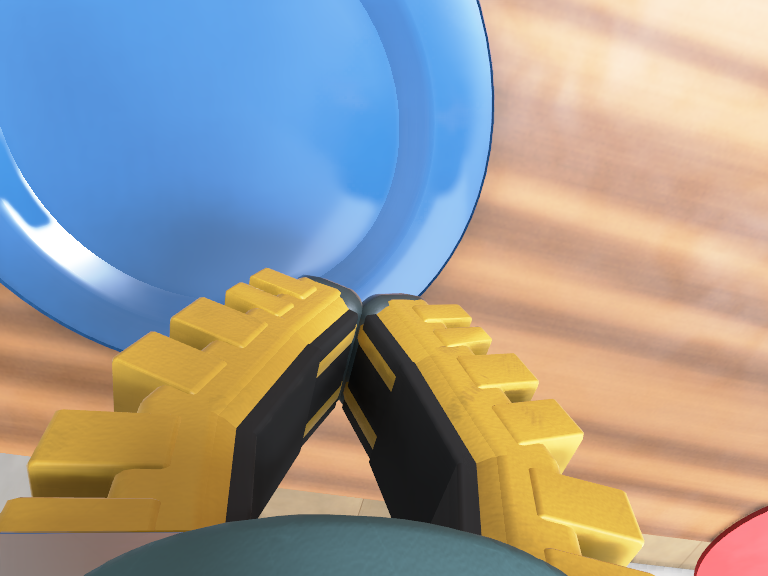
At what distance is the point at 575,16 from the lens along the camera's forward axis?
7.14 inches

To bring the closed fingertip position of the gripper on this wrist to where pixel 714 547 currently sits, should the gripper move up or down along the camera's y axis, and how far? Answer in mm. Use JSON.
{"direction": "down", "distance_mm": 160}

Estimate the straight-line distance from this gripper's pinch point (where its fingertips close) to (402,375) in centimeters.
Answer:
2.4

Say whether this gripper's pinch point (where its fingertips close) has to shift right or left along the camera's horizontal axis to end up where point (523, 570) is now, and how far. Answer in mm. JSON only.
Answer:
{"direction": "right", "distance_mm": 20}

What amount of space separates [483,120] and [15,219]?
0.19m

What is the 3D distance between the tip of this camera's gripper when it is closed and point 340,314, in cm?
1.6

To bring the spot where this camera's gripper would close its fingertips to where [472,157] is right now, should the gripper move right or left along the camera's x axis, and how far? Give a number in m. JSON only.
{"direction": "right", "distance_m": 0.042}

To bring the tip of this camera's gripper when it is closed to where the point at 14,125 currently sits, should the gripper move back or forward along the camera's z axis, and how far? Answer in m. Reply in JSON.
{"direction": "forward", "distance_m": 0.072}

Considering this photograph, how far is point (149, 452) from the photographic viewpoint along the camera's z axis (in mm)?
64

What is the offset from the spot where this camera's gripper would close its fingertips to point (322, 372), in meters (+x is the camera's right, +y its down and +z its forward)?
(-0.005, 0.000, -0.015)

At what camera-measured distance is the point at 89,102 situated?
7.30 inches

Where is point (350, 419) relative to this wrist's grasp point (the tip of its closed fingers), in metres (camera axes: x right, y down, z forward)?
(0.000, 0.014, 0.002)

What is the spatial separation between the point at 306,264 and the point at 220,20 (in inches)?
3.87

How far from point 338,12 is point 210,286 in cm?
12.5

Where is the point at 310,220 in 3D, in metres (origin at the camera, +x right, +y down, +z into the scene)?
(-0.031, -0.029, 0.212)

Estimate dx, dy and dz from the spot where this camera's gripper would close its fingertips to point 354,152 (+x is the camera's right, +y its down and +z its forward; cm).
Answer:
(-0.4, -7.1, 8.1)

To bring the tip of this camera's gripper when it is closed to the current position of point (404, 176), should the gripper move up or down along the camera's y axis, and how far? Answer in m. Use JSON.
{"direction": "up", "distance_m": 0.062}

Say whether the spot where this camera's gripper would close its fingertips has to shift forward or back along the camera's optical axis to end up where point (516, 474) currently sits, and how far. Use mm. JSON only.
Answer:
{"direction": "back", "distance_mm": 41}

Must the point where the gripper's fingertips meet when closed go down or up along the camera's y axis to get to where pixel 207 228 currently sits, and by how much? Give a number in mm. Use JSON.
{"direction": "up", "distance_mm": 43}

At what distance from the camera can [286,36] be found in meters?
0.18
